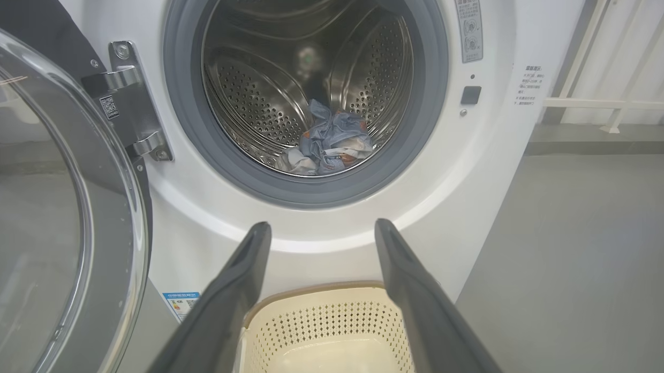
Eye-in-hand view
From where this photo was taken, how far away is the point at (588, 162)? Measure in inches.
44.8 in.

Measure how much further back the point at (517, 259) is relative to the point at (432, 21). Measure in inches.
16.4 in.

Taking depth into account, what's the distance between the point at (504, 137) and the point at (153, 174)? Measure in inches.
18.2 in.

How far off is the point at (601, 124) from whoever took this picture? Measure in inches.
47.3 in.

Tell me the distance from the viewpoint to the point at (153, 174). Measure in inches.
13.3 in.

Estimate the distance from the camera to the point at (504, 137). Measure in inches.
13.3 in.

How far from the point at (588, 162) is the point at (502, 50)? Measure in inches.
50.7 in.

